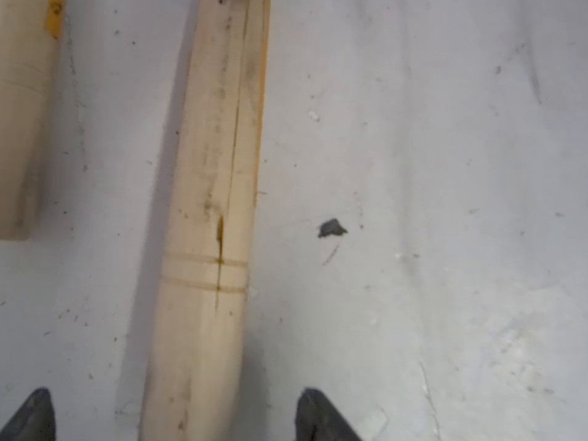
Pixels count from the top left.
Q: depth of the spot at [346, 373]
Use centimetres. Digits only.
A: 12.6
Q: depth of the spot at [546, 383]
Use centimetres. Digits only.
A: 12.7
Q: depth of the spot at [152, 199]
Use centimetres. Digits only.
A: 12.6
